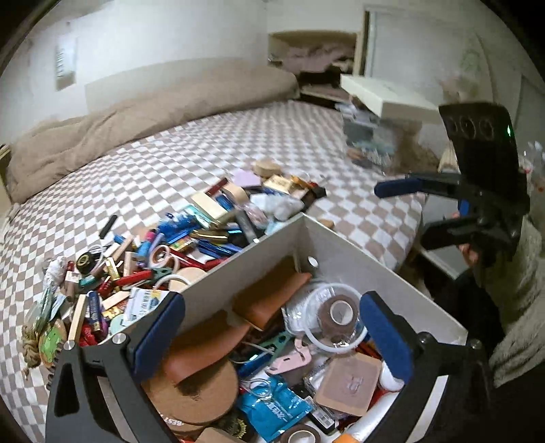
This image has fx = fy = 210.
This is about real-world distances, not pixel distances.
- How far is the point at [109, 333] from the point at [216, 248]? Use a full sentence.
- The Euclidean distance from the point at [109, 333] to the point at [216, 248] measures 0.237 metres.
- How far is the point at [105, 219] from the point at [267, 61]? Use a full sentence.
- The Euclidean distance from the point at [105, 219] to the point at [267, 61] measures 1.717 metres.
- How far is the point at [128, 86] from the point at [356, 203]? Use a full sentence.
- The Euclidean distance from the point at [128, 86] to the point at [356, 203] measures 1.356 metres.
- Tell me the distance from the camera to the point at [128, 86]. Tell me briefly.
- The point at [128, 86] is at a depth of 0.789 metres.
